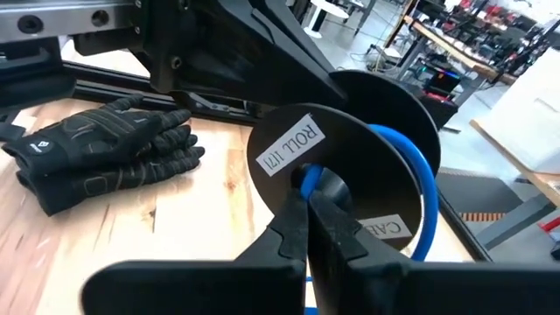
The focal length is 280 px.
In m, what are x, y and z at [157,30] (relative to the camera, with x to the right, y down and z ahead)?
(-0.046, -0.048, 0.108)

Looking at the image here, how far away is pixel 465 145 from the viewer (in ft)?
9.77

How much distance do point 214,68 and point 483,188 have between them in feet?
9.47

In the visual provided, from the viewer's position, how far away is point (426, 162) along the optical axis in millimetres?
95

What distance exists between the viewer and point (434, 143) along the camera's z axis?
0.334 feet

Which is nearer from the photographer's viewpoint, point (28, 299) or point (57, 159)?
point (28, 299)

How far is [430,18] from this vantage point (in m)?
3.31

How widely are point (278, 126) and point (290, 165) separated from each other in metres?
0.02

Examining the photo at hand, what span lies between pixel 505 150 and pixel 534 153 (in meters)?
0.09

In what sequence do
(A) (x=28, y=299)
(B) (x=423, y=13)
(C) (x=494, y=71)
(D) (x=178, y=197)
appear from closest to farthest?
1. (A) (x=28, y=299)
2. (D) (x=178, y=197)
3. (C) (x=494, y=71)
4. (B) (x=423, y=13)

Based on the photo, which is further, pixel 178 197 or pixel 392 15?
pixel 392 15

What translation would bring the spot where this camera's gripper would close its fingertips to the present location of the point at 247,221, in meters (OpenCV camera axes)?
(-0.054, 0.072, 0.282)

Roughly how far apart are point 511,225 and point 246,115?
61.07 inches

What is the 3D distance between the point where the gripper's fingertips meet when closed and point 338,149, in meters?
0.03

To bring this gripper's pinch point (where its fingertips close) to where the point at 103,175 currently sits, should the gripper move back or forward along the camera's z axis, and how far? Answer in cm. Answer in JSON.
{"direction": "forward", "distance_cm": 21.0}

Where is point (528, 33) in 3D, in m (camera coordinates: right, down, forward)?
(2.518, -1.238, 2.843)

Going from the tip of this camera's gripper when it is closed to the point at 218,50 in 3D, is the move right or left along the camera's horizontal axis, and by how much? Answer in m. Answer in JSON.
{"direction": "left", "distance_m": 0.036}

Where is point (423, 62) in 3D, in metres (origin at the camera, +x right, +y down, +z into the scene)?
(1.567, -1.019, 3.063)

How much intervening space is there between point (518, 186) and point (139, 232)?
11.136ft

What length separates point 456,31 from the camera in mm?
3239

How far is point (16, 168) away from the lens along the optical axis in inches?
12.77

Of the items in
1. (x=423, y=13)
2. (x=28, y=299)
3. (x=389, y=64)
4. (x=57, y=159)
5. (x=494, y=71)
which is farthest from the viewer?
(x=389, y=64)

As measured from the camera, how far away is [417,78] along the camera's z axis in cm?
321.1

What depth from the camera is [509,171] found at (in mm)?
2925

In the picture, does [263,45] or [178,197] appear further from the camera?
[178,197]

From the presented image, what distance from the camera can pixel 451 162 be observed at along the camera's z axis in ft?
8.48

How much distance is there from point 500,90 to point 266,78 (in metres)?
4.98
